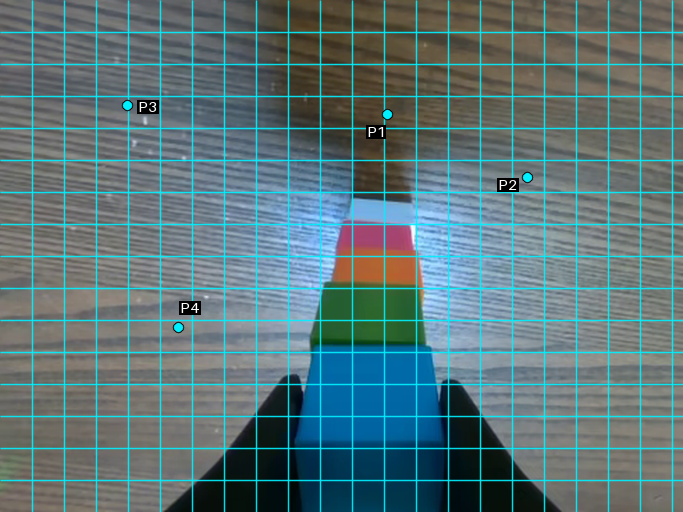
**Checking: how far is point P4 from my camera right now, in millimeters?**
233 mm

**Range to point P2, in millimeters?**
189 mm

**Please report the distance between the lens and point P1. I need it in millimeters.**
184 mm

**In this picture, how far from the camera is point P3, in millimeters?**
192 mm

